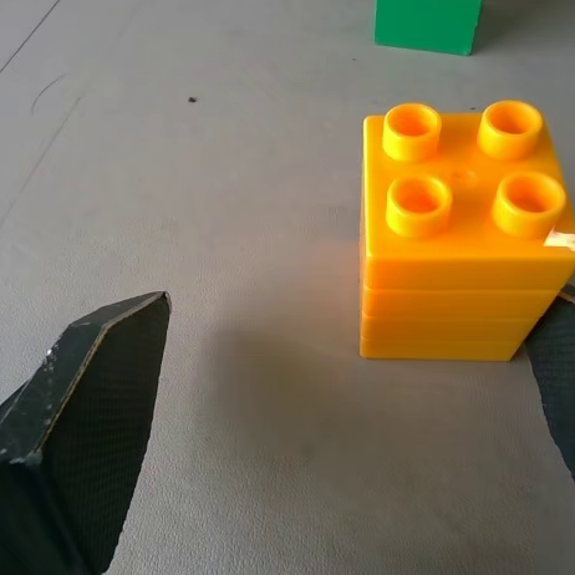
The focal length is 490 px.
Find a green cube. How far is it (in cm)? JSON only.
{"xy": [428, 9], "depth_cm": 14.2}
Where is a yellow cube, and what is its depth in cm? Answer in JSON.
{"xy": [467, 239], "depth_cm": 7.3}
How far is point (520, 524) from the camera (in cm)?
7.9
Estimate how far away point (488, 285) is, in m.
0.077
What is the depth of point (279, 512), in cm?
8.4
